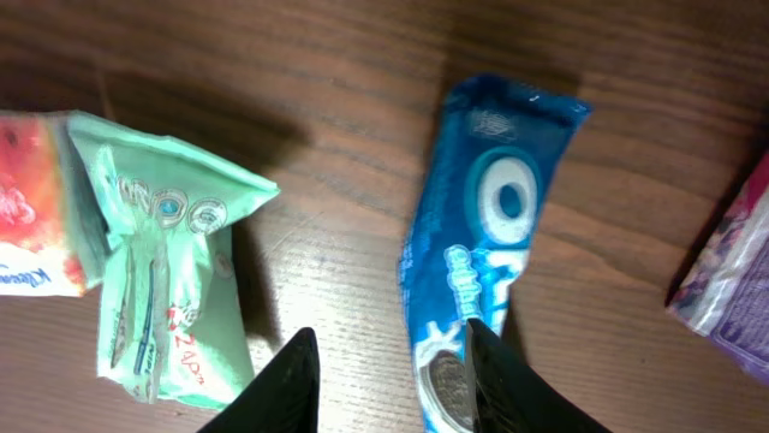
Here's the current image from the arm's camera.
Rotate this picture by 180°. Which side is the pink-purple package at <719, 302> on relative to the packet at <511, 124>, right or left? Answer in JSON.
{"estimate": "left"}

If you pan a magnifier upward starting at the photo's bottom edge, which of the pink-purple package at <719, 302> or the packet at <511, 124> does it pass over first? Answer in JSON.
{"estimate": "the pink-purple package"}

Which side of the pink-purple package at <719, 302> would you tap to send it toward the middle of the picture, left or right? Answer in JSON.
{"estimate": "right"}

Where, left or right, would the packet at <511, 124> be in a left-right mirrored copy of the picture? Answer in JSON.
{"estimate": "left"}

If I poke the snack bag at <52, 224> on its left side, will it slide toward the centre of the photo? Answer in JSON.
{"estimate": "yes"}

